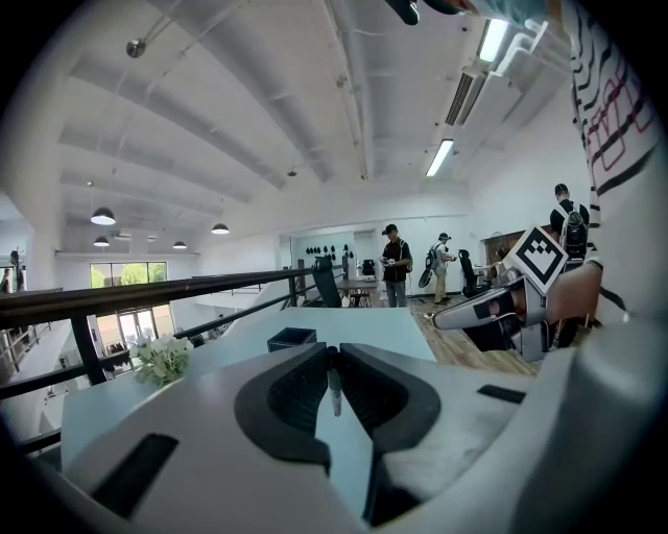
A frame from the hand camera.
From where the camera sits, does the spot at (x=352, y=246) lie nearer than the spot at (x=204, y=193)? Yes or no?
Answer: No.
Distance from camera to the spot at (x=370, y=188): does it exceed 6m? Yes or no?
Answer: No.
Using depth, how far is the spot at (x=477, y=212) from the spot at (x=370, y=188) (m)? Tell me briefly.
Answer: Estimated: 3.15m.
